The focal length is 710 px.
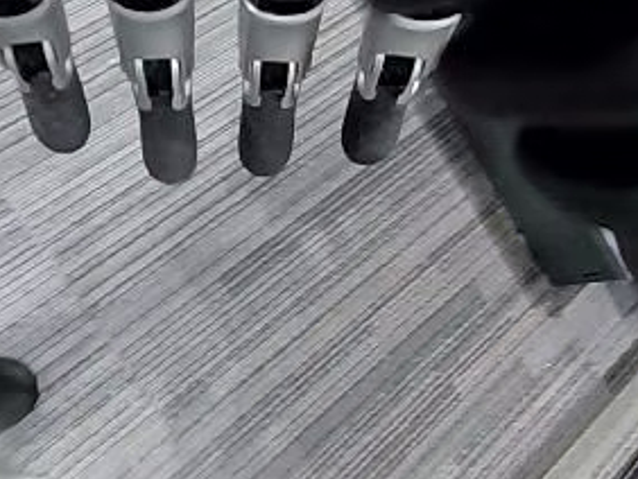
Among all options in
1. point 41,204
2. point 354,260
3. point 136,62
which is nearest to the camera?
point 136,62

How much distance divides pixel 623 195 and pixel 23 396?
0.489 meters

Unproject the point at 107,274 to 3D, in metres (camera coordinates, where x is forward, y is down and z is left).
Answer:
(0.540, 0.028, 0.167)

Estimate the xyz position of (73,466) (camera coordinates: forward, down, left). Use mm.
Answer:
(505, 170, 183)

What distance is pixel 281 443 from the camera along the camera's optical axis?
58.1cm

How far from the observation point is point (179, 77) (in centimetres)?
15.6

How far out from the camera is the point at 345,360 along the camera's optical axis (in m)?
0.619

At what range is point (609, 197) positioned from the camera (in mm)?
76

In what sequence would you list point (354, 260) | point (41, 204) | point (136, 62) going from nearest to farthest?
1. point (136, 62)
2. point (41, 204)
3. point (354, 260)

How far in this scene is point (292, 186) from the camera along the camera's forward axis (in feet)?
2.065

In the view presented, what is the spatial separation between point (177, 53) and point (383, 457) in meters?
0.527

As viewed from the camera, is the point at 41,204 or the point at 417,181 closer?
the point at 41,204

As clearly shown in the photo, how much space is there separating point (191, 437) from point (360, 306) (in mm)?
189

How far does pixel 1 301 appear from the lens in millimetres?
499

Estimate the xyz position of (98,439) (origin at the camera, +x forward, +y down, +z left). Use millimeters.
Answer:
(516, 152, 167)

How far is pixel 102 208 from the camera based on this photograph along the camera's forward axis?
54.7 cm

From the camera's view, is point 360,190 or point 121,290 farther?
point 360,190

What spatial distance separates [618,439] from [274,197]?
0.412m

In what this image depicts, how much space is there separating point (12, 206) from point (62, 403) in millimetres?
155

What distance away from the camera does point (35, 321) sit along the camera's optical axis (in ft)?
1.668

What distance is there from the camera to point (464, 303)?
2.247ft

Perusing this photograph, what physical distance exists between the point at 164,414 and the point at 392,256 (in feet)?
0.829

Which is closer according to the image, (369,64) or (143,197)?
(369,64)
